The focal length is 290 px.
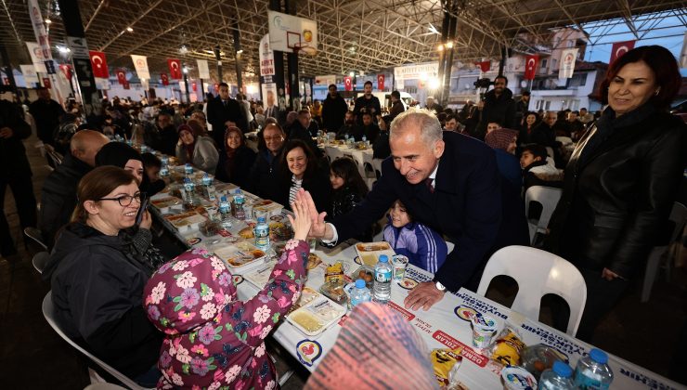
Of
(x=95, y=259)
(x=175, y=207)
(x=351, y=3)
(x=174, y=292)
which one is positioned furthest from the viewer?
(x=351, y=3)

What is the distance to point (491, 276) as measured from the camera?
2.13 meters

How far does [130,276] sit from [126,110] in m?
15.5

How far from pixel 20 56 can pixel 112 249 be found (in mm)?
44879

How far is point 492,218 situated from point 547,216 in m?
2.48

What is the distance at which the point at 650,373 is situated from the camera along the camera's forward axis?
4.31ft

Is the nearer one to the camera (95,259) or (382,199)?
(95,259)

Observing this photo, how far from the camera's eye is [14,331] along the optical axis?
2.97m

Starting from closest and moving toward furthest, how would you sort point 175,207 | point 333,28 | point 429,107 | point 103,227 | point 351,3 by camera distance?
point 103,227
point 175,207
point 429,107
point 351,3
point 333,28

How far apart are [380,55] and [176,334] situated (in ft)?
97.4

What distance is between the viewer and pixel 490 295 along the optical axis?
11.5ft

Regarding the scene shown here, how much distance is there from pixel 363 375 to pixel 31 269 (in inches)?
222

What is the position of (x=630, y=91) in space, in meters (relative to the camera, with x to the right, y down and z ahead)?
(1.84, -0.66, 1.87)

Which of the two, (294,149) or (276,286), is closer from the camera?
(276,286)

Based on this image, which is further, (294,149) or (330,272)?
(294,149)

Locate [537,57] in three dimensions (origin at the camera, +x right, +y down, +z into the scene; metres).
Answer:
(10.02, -7.11, 15.02)

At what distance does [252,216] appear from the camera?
3.22 metres

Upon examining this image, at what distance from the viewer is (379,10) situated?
51.4 ft

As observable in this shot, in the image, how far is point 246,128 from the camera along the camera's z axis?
10156 millimetres

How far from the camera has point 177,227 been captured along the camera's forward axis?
283 centimetres

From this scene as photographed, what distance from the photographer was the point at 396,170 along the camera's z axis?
226 centimetres

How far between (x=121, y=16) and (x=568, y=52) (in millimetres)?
24066

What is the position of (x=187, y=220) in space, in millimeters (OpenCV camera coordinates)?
(-1616, 264, 3012)
